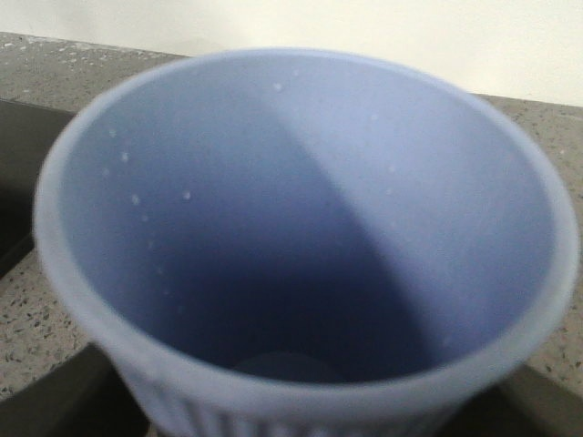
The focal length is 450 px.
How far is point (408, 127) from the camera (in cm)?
10.3
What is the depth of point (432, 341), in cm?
10.7
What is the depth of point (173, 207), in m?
0.115
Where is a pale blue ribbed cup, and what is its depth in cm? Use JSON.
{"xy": [311, 243], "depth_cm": 13.7}
